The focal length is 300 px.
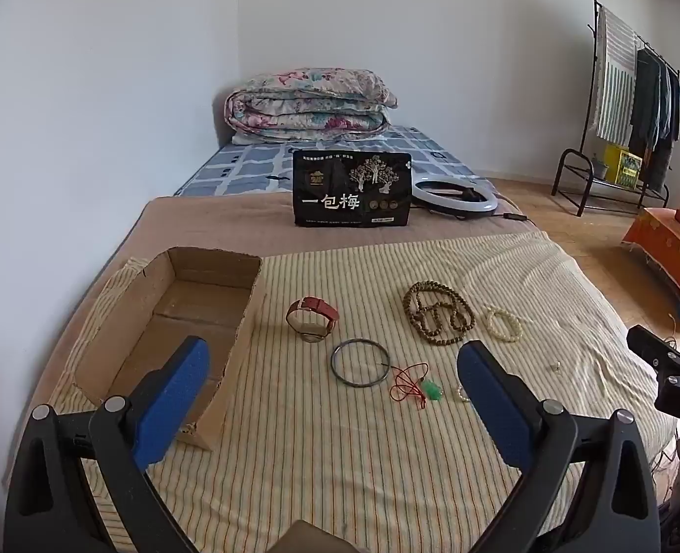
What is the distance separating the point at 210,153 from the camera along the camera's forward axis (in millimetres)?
1079

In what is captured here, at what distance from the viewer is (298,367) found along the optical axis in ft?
1.134

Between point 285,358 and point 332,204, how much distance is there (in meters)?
0.334

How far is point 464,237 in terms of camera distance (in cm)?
59.2

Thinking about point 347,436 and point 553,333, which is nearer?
point 347,436

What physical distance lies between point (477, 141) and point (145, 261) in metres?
1.978

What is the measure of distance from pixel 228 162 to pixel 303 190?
0.611 meters

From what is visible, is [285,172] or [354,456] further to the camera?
[285,172]

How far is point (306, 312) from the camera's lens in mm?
416

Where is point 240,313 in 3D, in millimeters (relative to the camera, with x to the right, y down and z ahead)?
(-135, 51, 398)

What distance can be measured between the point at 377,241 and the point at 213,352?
357 mm

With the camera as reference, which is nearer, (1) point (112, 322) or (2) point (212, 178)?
(1) point (112, 322)

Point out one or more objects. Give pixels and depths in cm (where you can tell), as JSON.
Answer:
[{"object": "pale bead bracelet", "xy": [504, 325]}, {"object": "cardboard box", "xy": [167, 333], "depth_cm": 35.8}, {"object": "red watch", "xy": [312, 320]}, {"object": "striped cloth", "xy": [330, 462], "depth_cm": 25.7}, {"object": "green pendant", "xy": [432, 391], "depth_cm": 32.0}, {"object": "brown bead string", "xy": [438, 312]}]

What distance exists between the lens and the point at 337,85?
3.496ft

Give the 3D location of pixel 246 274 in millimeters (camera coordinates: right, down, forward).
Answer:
(-133, -2, 422)

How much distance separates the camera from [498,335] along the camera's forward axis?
38.0cm

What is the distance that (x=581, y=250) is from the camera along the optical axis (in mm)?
1181

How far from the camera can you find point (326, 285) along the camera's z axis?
46.2 cm
